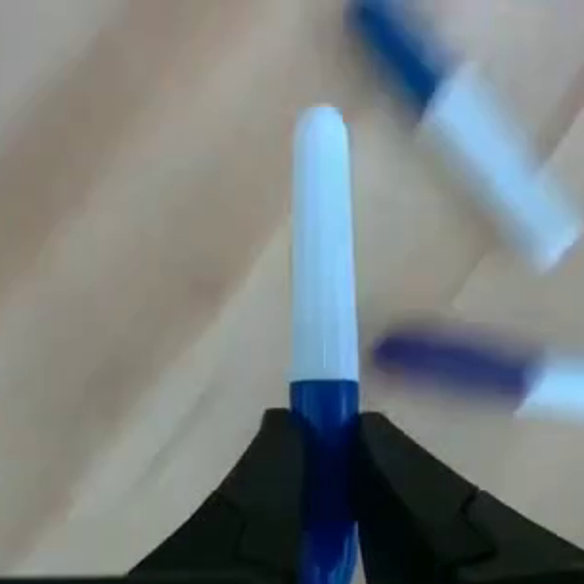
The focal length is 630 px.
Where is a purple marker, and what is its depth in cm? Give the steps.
Position in the image: (552, 383)
Endpoints: (556, 416), (568, 356)
Apparent span = √((568 - 556)² + (416 - 356)²) = 61 px
True span ≈ 1.5 cm
Depth = focal length · true span / apparent span = 630 · 1.5 / 61 = 15.5 cm
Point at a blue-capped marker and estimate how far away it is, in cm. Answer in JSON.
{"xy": [470, 131], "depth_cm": 15.6}
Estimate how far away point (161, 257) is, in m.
0.155
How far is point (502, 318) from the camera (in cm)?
15.4
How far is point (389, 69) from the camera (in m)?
0.164
